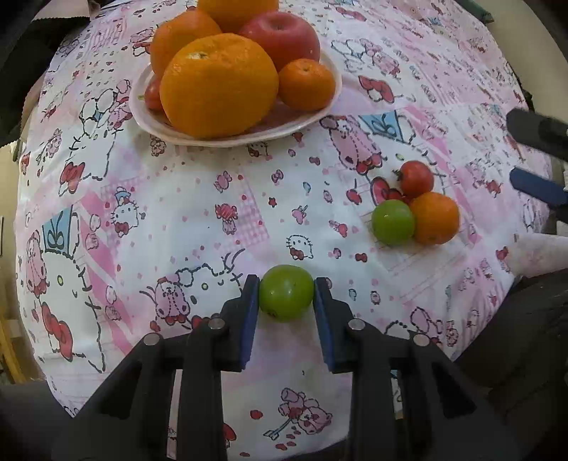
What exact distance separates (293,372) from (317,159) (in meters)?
0.157

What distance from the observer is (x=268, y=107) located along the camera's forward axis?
0.429 feet

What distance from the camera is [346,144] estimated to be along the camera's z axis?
173mm

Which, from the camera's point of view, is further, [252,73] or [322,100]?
[322,100]

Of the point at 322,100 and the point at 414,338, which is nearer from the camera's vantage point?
the point at 414,338

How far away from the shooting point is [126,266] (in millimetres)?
122

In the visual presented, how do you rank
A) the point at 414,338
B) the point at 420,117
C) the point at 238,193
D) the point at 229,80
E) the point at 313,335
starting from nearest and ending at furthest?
1. the point at 414,338
2. the point at 229,80
3. the point at 313,335
4. the point at 238,193
5. the point at 420,117

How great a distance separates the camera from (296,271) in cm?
11.9

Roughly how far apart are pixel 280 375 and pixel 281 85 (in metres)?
0.196

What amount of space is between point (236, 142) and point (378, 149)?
0.125 m

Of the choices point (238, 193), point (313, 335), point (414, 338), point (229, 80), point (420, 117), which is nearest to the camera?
point (414, 338)

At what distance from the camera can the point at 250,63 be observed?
100 mm

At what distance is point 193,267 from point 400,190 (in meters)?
0.172

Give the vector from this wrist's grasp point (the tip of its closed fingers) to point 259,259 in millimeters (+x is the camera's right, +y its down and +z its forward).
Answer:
(-17, -14, 10)

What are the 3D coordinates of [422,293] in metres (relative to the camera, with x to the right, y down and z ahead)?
(0.108, 0.052, 0.142)

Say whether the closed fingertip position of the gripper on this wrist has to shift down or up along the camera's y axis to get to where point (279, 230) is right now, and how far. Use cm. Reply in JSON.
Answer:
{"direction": "up", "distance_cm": 3.3}

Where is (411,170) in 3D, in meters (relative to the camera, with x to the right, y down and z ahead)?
(0.102, -0.047, 0.153)

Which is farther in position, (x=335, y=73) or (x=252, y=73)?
(x=335, y=73)

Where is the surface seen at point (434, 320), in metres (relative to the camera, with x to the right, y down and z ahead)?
(0.119, 0.075, 0.133)

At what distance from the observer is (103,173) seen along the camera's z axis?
129mm

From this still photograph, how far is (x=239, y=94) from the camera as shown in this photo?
0.106 meters

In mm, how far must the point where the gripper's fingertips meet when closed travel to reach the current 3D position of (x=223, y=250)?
45

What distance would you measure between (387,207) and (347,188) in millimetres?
36

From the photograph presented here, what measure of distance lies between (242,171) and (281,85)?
0.228 ft

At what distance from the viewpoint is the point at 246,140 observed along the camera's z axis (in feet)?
0.435

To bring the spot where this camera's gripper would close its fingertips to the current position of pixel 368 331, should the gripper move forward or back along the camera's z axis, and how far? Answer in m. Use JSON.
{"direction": "back", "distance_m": 0.058}

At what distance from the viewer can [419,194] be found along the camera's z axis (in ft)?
0.504
